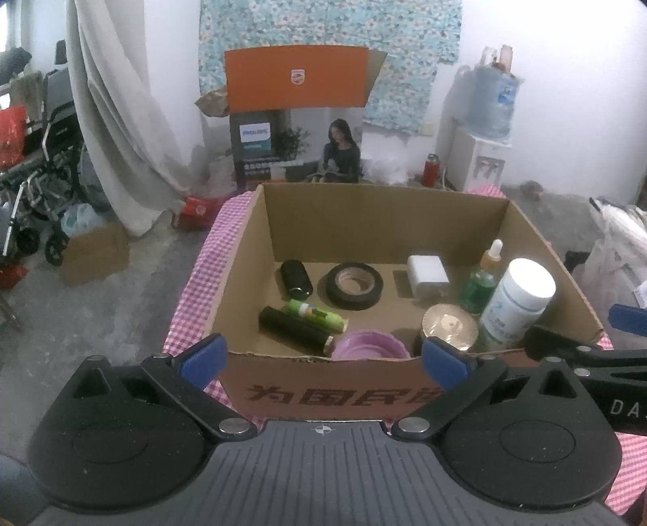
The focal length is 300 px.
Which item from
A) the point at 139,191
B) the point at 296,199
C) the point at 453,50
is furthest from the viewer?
the point at 453,50

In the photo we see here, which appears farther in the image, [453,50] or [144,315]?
[453,50]

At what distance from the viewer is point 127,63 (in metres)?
0.692

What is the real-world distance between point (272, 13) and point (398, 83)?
0.737m

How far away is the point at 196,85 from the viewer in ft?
4.065

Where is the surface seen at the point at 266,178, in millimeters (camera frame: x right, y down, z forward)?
(-193, -300, 991)

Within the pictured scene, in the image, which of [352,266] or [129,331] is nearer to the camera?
[352,266]

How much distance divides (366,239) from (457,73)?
1.497 meters

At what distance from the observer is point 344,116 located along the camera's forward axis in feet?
2.885

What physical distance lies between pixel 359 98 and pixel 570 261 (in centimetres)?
77.2

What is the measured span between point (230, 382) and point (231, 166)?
4.247 feet

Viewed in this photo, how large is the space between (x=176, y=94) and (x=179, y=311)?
46.16 inches

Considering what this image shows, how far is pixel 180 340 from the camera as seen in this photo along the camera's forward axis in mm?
292

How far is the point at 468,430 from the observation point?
2.18 inches

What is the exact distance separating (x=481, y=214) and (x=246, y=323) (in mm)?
295

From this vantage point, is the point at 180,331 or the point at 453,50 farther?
the point at 453,50

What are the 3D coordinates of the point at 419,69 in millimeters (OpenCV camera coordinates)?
(495, -1018, 1268)

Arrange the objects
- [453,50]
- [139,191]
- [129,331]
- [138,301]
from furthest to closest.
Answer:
[453,50] > [139,191] > [138,301] > [129,331]

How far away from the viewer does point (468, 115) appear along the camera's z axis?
135.0 centimetres

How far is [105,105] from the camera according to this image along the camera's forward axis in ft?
2.447

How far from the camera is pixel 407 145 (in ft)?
5.114

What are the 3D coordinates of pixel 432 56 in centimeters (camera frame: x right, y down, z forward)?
(56.3, -108.3, 121.2)

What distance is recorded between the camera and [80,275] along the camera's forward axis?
94.2 centimetres
